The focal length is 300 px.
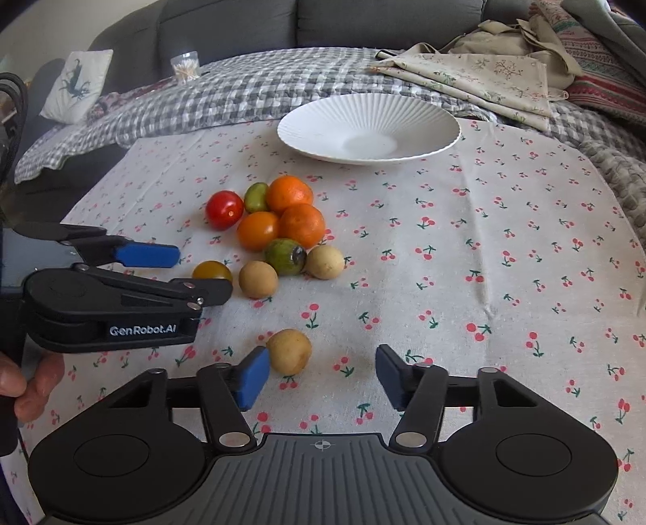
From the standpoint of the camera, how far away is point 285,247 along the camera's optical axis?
21.9 centimetres

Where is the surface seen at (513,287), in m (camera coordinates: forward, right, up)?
(0.197, 0.143, -0.006)

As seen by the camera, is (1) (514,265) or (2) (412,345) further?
(1) (514,265)

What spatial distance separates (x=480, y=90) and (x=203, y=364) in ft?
1.672

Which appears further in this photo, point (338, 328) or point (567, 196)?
point (567, 196)

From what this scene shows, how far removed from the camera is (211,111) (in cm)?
44.8

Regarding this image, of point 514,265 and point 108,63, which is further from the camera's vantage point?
point 108,63

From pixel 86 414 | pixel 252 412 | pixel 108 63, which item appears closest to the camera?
pixel 86 414

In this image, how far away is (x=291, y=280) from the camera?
227 mm

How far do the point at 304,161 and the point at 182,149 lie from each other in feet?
0.801

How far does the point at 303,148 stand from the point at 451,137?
163mm

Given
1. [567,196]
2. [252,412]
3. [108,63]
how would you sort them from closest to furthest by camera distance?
[252,412]
[567,196]
[108,63]

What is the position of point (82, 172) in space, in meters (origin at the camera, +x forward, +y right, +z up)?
(0.597, -0.673, 0.299)

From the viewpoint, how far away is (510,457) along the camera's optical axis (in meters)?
0.045

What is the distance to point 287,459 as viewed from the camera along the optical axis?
5.1 centimetres

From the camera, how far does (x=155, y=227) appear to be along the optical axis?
0.990 ft

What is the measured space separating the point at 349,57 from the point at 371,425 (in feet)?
2.471

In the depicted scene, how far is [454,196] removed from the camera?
27.3 cm

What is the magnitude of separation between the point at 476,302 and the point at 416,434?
16.2 centimetres

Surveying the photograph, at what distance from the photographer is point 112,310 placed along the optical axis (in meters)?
0.100

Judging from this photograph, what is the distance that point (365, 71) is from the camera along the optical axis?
43.1 cm

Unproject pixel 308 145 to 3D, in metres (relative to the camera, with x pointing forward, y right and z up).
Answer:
(0.321, -0.018, 0.153)

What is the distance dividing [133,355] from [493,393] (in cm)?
23.3
